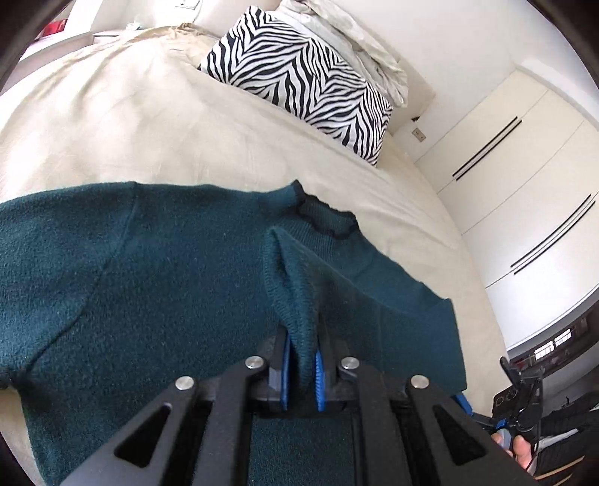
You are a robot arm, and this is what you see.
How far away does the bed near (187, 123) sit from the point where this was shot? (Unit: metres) I'd say 0.237 m.
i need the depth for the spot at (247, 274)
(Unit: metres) Roughly 0.171 m from the viewpoint.
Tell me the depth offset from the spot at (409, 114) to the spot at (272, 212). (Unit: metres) Roughly -1.263 m.
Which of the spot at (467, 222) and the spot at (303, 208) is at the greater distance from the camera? The spot at (467, 222) sits farther back.
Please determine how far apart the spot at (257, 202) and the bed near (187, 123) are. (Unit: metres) I get 0.163 m.
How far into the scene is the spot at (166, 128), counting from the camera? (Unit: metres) The spot at (166, 128) sits about 0.211 m away.
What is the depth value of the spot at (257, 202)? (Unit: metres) Looks like 0.215 m.
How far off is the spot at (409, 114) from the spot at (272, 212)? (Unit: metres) Estimated: 1.955 m.
